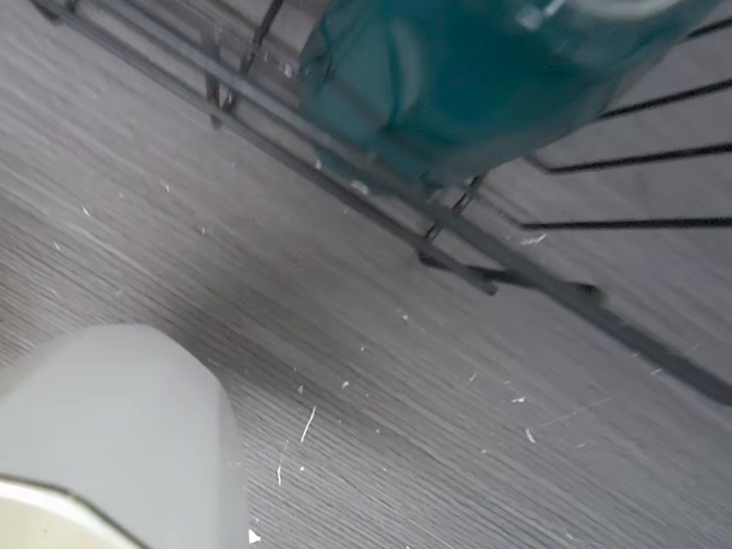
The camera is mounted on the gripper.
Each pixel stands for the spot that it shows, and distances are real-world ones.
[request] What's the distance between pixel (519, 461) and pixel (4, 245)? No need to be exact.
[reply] Looks like 26 centimeters.
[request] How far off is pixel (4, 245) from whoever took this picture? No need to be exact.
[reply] The camera is 19 centimeters from pixel (4, 245).
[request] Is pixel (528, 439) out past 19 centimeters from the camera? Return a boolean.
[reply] true
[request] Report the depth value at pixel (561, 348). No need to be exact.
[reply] About 27 centimeters.
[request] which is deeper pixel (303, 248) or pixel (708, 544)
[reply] The farther one is pixel (708, 544).
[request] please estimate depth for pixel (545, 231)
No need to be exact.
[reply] It's about 27 centimeters away.
